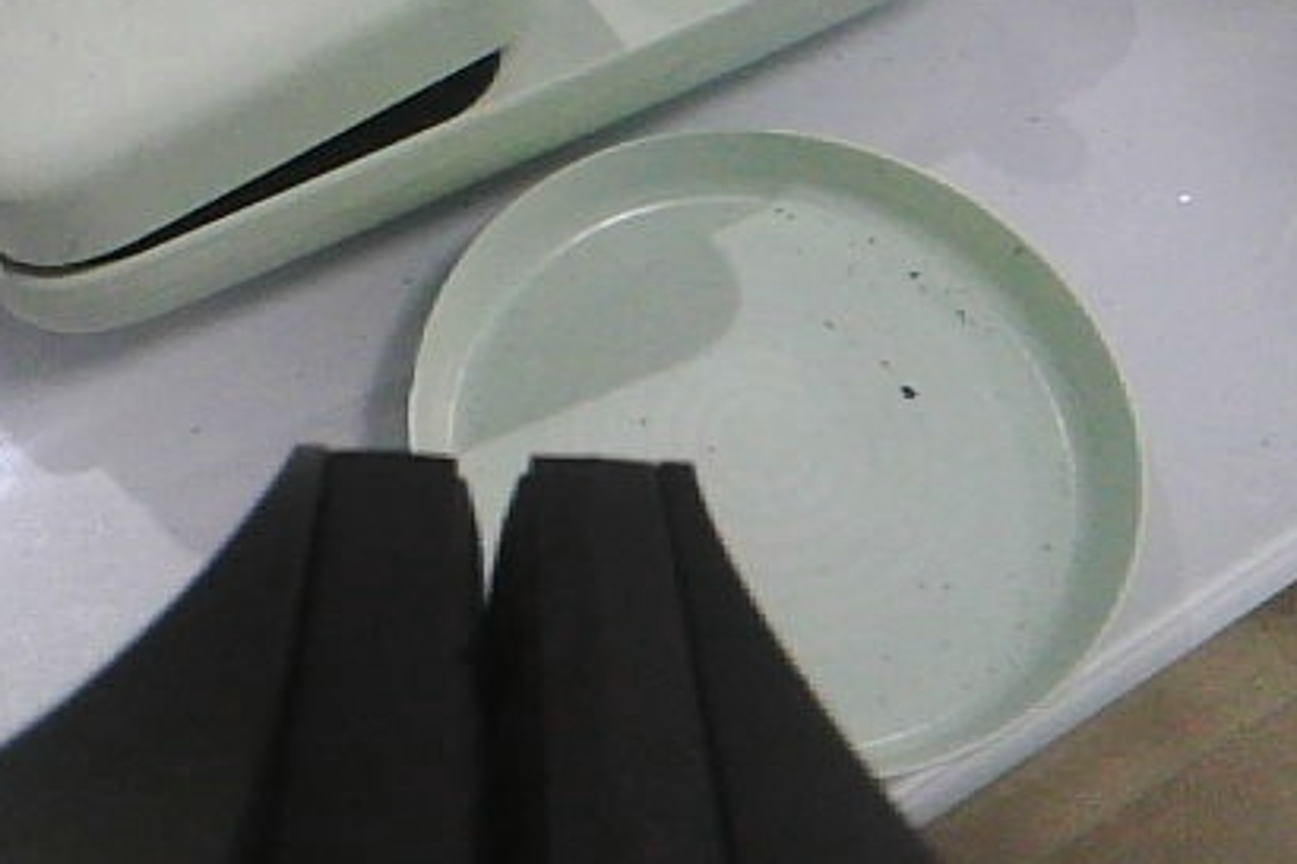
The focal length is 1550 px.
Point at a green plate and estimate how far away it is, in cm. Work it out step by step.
Position in the image: (786, 314)
Opposite edges: (494, 222), (1115, 602)
Size in pixels = sqrt((1115 - 494)^2 + (602 - 222)^2) = 728 px
Physical size: about 18.3 cm
Distance from the camera = focal length * physical size / size in pixels = 1550 * 18.3 / 728 = 39.0 cm
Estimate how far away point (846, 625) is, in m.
0.381
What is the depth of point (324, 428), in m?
0.416
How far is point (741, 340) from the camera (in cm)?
42.7
